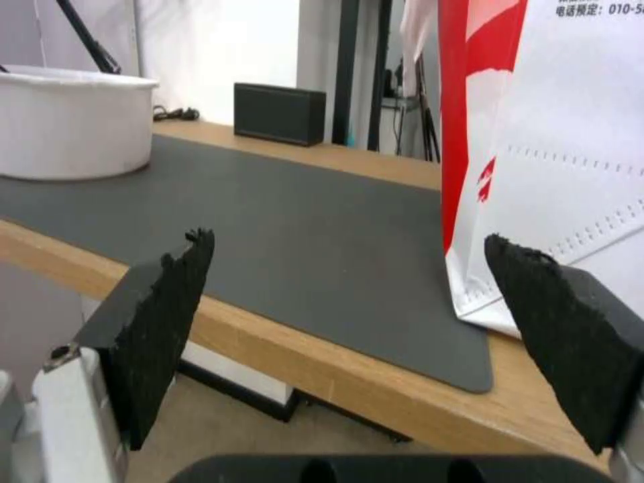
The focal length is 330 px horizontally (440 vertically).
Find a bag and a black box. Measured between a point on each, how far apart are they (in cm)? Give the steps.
Bag: pixel (542, 76), depth ~ 20.1 cm
Black box: pixel (272, 113), depth ~ 78.4 cm
Gap in the image plane ~ 30.2 cm
Depth gap = 78.4 - 20.1 = 58.3 cm
Straight-line distance = sqrt(gap in the image plane**2 + depth gap**2) = sqrt(30.2**2 + 58.3**2) = 65.7 cm
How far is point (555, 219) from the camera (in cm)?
21.1
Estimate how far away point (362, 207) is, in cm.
46.6
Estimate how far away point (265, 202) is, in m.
0.452
